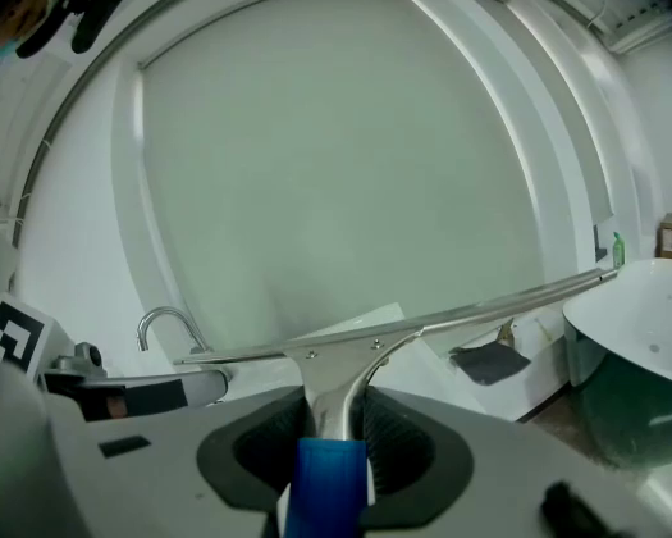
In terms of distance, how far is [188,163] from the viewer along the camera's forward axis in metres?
0.649

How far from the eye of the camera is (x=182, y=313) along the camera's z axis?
0.422m

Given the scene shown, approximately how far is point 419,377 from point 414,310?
46.2 centimetres

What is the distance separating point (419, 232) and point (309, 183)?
428 mm

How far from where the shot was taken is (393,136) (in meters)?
0.640

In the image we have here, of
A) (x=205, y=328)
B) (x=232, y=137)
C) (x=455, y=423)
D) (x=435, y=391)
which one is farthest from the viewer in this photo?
(x=205, y=328)

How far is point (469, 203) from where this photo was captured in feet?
2.165

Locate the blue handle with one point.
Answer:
[321, 509]

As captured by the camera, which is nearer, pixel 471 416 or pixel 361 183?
pixel 471 416

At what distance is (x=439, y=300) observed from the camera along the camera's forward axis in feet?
2.283

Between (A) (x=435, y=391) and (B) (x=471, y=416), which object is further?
(A) (x=435, y=391)

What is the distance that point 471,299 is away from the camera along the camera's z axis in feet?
2.285

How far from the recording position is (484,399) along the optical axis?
21.28 inches

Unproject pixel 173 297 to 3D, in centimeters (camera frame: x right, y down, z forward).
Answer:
(-68.4, 10.5, 66.5)

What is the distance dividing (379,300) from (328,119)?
698 mm

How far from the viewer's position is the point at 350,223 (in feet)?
2.204

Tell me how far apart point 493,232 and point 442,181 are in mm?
302

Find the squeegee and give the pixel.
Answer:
(398, 327)

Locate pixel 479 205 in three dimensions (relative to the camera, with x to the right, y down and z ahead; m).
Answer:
(0.565, -0.264, 0.660)
